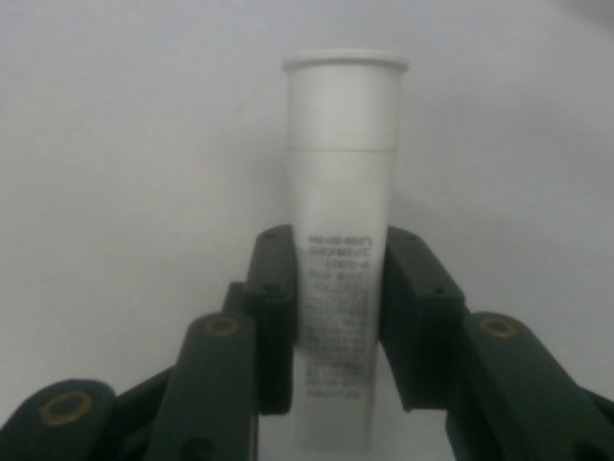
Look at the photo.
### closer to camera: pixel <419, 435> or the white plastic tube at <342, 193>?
The white plastic tube at <342, 193>.

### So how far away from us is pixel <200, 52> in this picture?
14.6 cm.

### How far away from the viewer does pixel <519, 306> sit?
13.2 cm.

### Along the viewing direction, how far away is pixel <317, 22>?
14.4 cm.

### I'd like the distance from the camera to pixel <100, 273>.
14.2 cm.

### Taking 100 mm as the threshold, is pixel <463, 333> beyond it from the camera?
No.

